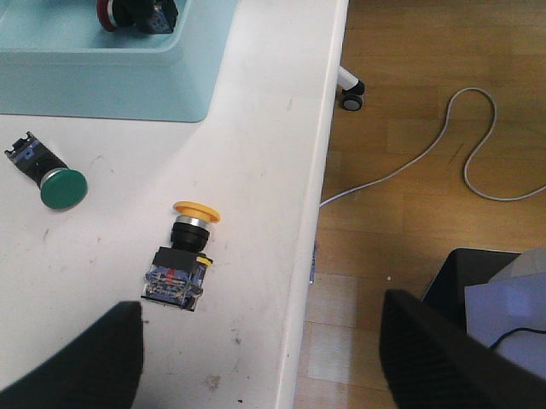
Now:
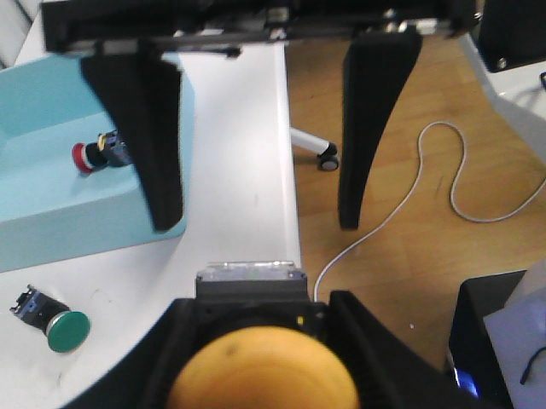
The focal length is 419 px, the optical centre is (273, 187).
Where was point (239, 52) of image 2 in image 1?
out of view
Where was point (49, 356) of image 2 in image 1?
[39, 210]
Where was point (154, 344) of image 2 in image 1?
on the gripper
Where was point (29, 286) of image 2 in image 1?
[28, 133]
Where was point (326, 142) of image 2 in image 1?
[355, 79]
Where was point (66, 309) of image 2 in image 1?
[65, 167]
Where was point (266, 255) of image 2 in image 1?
[289, 162]
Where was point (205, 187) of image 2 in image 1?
[236, 78]
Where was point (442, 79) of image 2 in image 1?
[493, 43]
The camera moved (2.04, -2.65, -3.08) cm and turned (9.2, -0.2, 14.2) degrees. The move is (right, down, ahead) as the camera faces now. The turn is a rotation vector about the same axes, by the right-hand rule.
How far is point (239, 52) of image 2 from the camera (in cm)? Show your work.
Same point in image 1: out of view, so can't triangulate
Depth by eye ≈ 16.9 cm
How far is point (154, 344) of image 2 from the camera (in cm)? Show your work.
Same point in image 1: it moves with the camera, so can't triangulate
Depth by eye ≈ 8.6 cm
